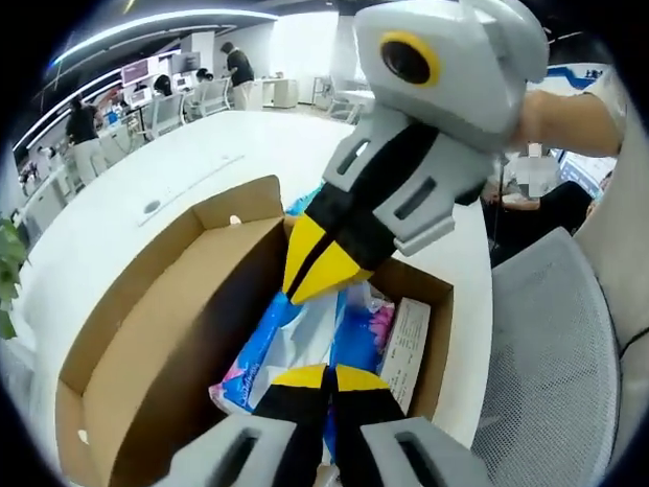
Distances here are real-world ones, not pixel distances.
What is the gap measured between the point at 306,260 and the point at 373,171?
6.0 centimetres

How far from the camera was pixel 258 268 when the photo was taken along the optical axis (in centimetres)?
16.9

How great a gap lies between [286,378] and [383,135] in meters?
0.13

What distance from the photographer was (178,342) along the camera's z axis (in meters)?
0.10

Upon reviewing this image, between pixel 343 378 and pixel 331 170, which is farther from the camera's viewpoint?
pixel 331 170

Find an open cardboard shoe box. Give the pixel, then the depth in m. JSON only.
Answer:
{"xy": [438, 304], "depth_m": 0.159}

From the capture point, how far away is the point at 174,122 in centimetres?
175.6

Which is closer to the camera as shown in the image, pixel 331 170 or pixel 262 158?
pixel 331 170

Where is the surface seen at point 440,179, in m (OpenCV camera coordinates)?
(0.053, -0.031, 0.089)

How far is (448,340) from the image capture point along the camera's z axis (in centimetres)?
12.1

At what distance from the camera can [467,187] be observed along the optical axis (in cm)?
8.2

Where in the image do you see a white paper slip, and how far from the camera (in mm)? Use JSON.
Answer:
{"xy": [407, 346], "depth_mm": 138}

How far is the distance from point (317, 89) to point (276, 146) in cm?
426.9

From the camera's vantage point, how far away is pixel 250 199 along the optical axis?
7.98 inches

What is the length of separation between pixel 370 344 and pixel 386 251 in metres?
0.07

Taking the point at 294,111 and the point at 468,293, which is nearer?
the point at 468,293

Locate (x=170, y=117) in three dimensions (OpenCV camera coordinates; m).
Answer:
(-1.673, -1.424, 1.673)

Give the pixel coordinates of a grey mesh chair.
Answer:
(556, 346)

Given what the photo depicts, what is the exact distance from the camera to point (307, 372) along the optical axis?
0.299ft

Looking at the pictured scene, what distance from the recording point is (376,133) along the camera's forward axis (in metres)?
0.11
